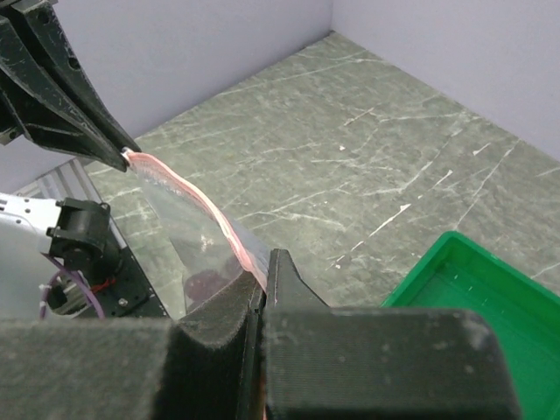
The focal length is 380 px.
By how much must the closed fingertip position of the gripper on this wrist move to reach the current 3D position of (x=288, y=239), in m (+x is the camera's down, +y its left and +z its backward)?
(0.032, -0.017, -0.497)

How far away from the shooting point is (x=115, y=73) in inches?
29.36

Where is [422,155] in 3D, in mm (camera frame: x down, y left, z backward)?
(-105, -272, -719)

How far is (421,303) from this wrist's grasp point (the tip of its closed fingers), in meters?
0.47

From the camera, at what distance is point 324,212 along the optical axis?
2.199ft

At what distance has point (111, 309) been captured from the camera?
596mm

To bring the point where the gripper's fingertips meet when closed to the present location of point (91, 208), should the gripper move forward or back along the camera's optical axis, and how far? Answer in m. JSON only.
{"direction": "forward", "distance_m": 0.403}

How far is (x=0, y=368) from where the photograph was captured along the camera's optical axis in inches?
1.23

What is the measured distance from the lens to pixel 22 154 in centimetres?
74.7

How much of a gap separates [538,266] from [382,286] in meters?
0.24

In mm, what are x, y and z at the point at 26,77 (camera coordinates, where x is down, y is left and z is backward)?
(-88, 168, -253)

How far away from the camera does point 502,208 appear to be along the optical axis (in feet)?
2.08

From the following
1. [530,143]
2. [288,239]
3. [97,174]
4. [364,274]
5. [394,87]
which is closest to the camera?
[364,274]

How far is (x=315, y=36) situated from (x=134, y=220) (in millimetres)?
671

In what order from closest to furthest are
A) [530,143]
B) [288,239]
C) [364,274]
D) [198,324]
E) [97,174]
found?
[198,324] → [364,274] → [288,239] → [530,143] → [97,174]

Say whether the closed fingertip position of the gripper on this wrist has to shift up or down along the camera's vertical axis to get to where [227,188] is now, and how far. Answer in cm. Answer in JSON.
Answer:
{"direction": "up", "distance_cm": 5.9}

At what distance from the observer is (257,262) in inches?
4.75

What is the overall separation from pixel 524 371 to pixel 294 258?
1.162ft

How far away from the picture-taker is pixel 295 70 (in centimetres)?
91.4

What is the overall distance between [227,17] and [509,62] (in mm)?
565

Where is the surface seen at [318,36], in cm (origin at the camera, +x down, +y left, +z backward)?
(-46.4, -10.2, -100.6)

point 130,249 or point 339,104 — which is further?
point 339,104

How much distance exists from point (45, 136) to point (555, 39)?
71.3cm

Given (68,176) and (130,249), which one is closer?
(130,249)

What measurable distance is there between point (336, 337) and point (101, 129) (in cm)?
30.0

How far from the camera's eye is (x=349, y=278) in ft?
1.95

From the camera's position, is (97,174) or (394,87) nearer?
(97,174)
